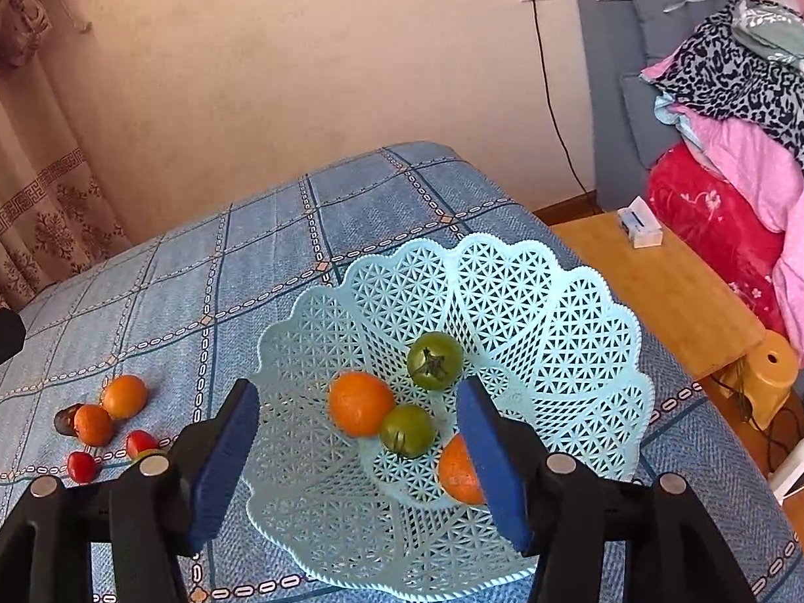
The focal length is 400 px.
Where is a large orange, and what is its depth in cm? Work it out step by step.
Position in the image: (359, 400)
Edge pixels: (341, 429), (374, 376)
Size in the image = √((374 − 341)² + (429 − 376)²) = 62 px
Physical size ≈ 3.5 cm
Depth = focal length × physical size ÷ size in the image = 400 × 3.5 ÷ 62 = 22.6 cm
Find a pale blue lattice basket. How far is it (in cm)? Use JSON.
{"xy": [362, 515], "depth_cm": 17.9}
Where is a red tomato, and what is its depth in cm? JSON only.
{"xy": [82, 466], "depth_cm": 24.6}
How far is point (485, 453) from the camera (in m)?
0.089
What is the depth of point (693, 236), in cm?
88.9
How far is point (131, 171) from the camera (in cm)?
109.1
